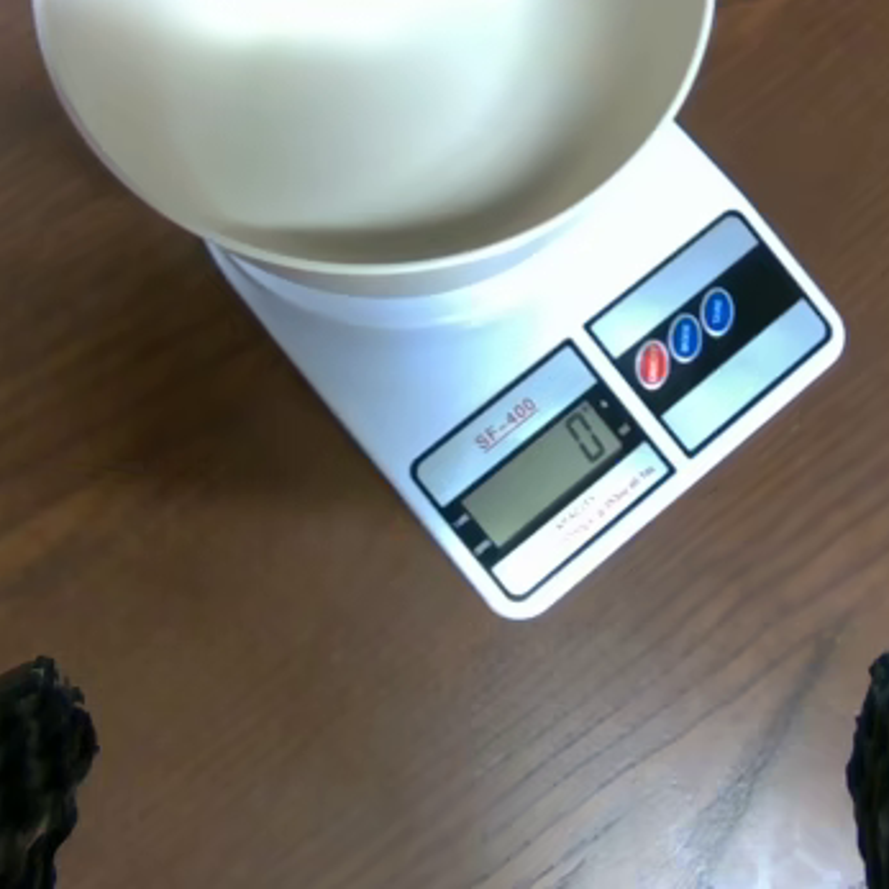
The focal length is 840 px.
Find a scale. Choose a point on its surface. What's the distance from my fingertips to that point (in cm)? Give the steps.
Where the fingertips would meet: at (469, 723), depth ≈ 9.5 cm
Scale: at (541, 393), depth ≈ 26.6 cm
Forward = object depth − fingertip depth = 26.6 − 9.5 = 17.1 cm
Right of the fingertips ≈ 2.1 cm
Down from the fingertips ≈ -4.5 cm
Straight-line distance = √(forward² + right² + down²) = √(17.1² + 2.1² + (-4.5)²) = 17.8 cm
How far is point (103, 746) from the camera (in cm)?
26.1
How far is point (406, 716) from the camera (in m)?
0.265
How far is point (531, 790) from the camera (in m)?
0.261
